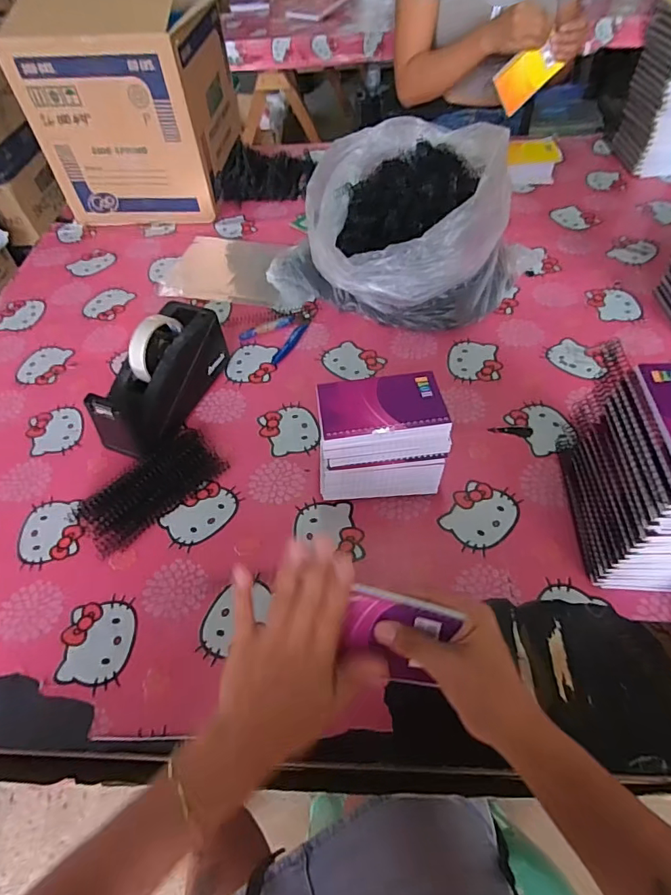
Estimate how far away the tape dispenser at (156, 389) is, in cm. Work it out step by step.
Opposite edges: (210, 309), (107, 449)
Actual size ≈ 21.9 cm
Size in the image = √((210 − 107)² + (449 − 309)²) = 174 px
Focal length ≈ 490 px
Depth = focal length × actual size / size in the image = 490 × 21.9 / 174 = 61.7 cm
